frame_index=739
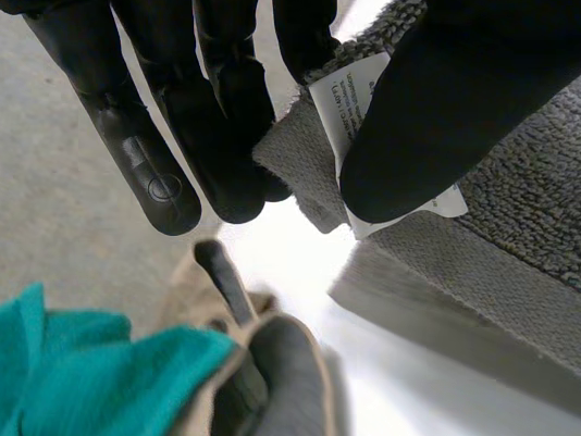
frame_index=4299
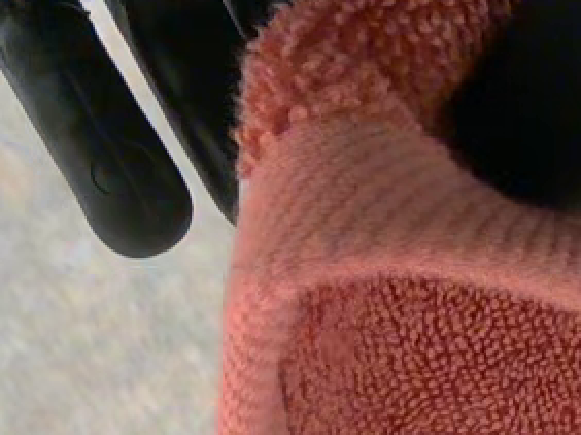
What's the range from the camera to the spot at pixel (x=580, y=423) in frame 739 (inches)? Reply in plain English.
Looks like 5.8 in.
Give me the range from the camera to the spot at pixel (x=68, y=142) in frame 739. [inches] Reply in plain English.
24.1 in, roughly.
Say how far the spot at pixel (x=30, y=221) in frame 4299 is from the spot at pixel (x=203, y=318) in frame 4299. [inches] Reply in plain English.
It's about 6.2 in.
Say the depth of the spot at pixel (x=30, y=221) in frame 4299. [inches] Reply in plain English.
The spot at pixel (x=30, y=221) in frame 4299 sits about 26.1 in away.
